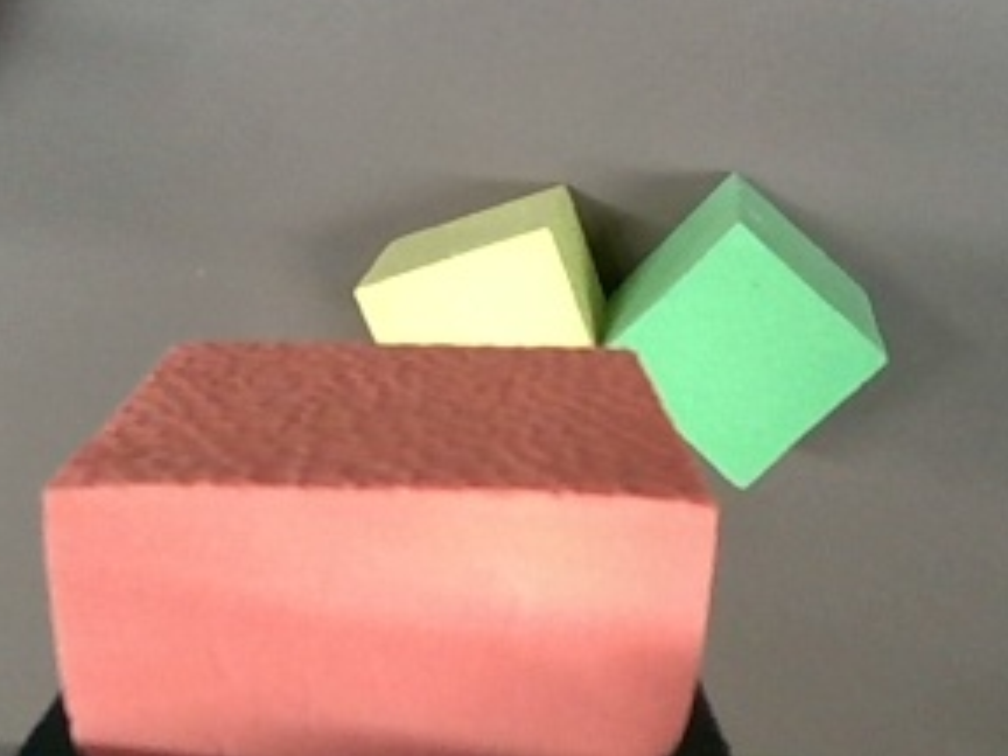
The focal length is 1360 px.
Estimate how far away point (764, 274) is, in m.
0.391
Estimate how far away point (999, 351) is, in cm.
44.6
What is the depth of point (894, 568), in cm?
46.9
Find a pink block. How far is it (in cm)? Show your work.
Location: (379, 593)
Edge pixels: (64, 693), (691, 693)
Apparent span = 691 - 64 = 627 px
True span ~ 5.7 cm
Depth = focal length * true span / apparent span = 1360 * 5.7 / 627 = 12.4 cm
